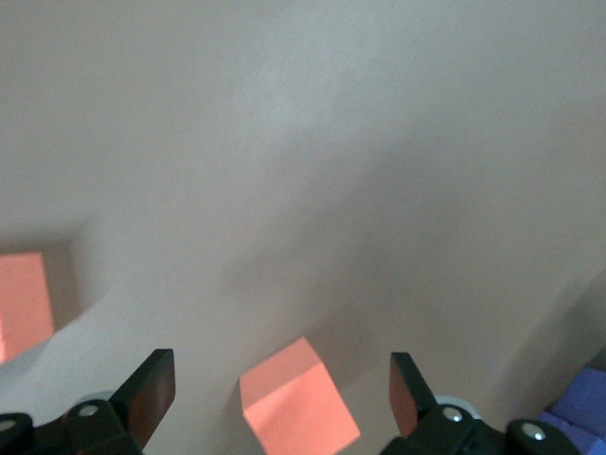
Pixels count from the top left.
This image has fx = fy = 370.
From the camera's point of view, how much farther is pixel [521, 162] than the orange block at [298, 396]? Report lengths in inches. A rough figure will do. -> roughly 5 inches
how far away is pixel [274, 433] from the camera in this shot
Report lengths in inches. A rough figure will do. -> roughly 9 inches
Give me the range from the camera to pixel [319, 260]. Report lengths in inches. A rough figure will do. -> roughly 12 inches
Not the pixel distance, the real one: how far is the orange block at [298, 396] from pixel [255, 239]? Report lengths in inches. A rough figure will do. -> roughly 5 inches
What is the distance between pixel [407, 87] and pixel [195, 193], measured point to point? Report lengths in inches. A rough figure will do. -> roughly 8 inches
